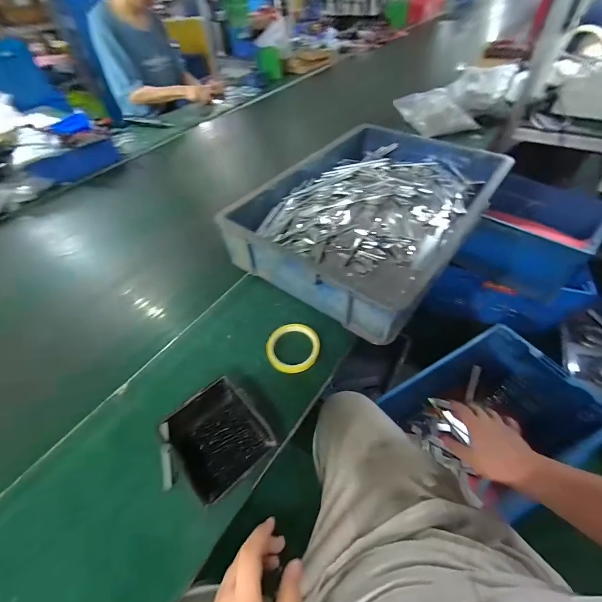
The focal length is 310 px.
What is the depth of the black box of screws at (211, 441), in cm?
42.8
